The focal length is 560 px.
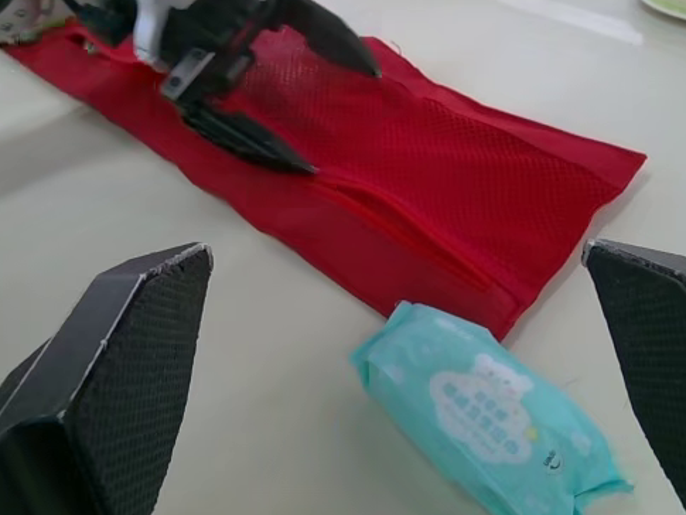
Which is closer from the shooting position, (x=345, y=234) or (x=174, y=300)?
(x=174, y=300)

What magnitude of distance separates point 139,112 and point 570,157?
27.0 cm

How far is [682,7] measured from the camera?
0.454 m

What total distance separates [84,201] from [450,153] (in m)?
0.206

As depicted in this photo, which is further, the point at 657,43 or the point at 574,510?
the point at 657,43

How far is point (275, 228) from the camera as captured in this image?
27.9 cm

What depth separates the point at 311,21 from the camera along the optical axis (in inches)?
12.60

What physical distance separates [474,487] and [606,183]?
0.183 m

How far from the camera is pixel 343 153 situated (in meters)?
0.315

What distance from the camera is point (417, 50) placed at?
0.415 m

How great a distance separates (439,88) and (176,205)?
0.191m

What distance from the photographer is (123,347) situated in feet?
0.221

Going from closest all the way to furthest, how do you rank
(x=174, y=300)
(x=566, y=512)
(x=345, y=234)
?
(x=174, y=300) < (x=566, y=512) < (x=345, y=234)

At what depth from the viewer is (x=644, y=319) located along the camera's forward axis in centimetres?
8.4

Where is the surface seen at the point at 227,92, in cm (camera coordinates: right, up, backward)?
(-6.7, 9.5, -31.0)

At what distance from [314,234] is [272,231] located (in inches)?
0.88

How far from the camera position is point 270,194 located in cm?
29.5

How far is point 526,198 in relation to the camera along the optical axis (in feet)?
0.932

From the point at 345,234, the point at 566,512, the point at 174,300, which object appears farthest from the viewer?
the point at 345,234

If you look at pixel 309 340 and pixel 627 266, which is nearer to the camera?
pixel 627 266

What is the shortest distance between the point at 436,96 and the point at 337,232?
0.141m

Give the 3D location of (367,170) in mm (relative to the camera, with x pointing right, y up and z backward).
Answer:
(13, 49, -302)

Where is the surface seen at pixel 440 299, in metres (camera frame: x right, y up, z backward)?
(0.042, -0.018, -0.241)
